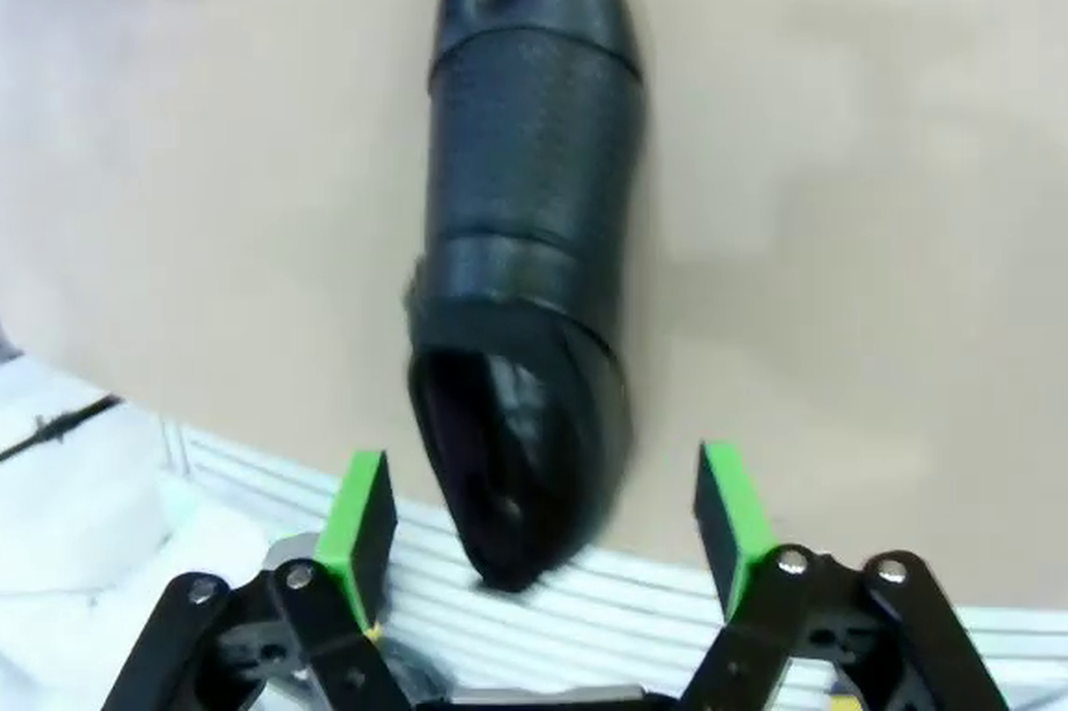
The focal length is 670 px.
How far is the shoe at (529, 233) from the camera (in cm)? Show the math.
Actual size ≈ 6.7 cm
Endpoints: (427, 229), (623, 237)
Apparent size = √((623 − 427)² + (237 − 229)²) = 196 px
Distance from the camera = focal length × actual size / apparent size = 670 × 6.7 / 196 = 22.9 cm
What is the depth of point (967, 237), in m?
0.226
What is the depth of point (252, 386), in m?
0.383
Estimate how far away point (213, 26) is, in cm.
31.8
